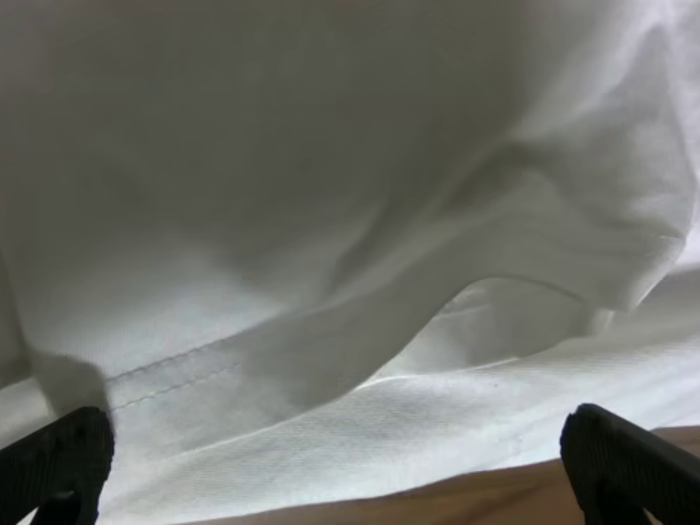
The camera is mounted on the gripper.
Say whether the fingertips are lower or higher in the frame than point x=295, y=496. Higher.
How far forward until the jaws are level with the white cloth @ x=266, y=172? 28mm.
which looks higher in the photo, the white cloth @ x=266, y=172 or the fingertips The white cloth @ x=266, y=172.
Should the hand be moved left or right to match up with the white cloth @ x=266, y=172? Left.
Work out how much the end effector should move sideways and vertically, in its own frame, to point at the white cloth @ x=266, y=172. 15mm left; 45mm up.
